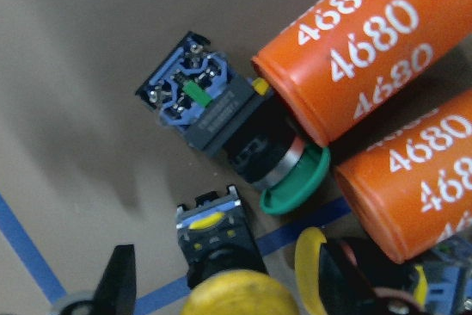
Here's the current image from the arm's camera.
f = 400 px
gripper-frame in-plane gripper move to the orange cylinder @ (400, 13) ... right: 0.055 m, up: 0.094 m
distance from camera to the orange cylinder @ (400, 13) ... 0.133 m
